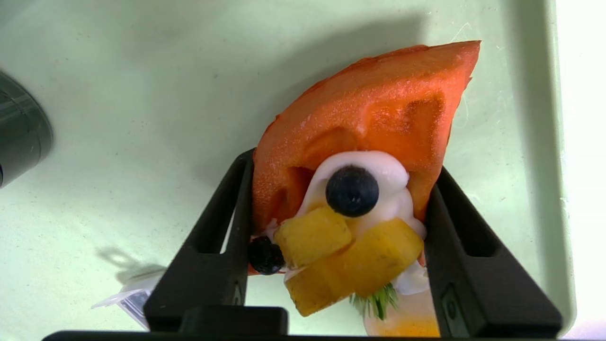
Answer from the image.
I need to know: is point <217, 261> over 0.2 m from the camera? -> No.
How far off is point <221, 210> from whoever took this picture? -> 0.097 m.
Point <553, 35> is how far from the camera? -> 0.103 m.
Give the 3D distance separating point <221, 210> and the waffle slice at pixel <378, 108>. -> 0.057 m.
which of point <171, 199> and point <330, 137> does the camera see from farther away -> Point <171, 199>.
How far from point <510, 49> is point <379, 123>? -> 0.058 m.
